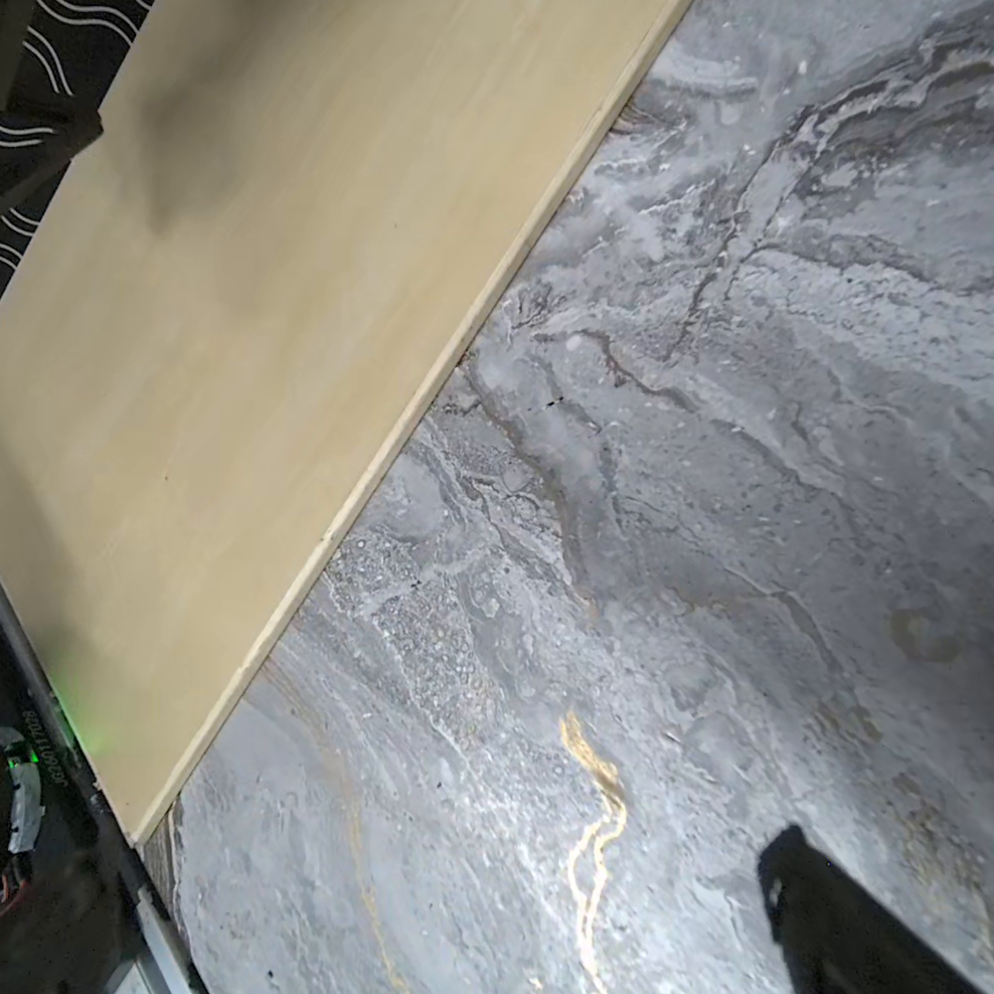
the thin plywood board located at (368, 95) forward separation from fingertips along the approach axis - 26.7 centimeters
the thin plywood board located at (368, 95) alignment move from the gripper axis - left by 3.7 centimeters, up by 10.6 centimeters
